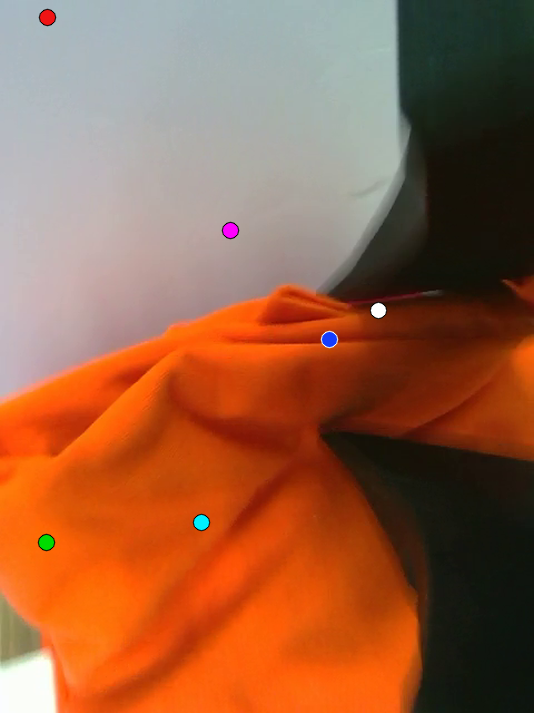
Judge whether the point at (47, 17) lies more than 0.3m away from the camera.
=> Nope
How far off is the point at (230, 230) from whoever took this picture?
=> It's roughly 0.207m from the lens.
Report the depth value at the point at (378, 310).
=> About 0.118m.
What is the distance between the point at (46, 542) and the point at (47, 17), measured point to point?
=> About 0.166m apart.
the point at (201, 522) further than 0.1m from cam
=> Yep
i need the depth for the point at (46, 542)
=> It's about 0.124m away.
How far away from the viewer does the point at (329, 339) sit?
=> I'd say 0.120m.
